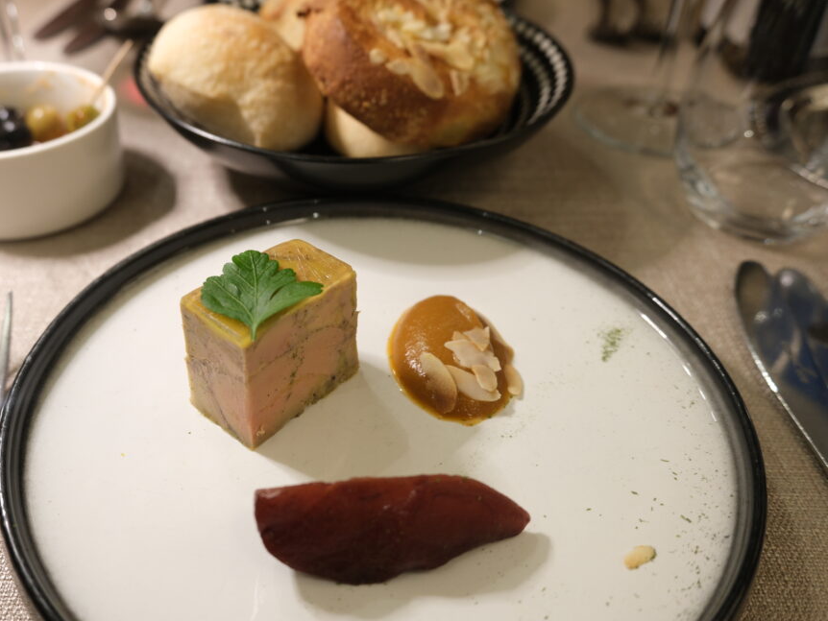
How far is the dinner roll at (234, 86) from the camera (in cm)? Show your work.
Edges: (163, 25), (318, 132)
Real size ≈ 8.2 cm
Size in pixels = √((318 − 163)² + (132 − 25)²) = 188 px
Focal length ≈ 820 px
Depth = focal length × real size / size in pixels = 820 × 8.2 / 188 = 35.8 cm
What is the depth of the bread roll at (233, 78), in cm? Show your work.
Edges: (160, 29), (317, 133)
Real size ≈ 8.2 cm
Size in pixels = √((317 − 160)² + (133 − 29)²) = 188 px
Depth = focal length × real size / size in pixels = 820 × 8.2 / 188 = 35.8 cm
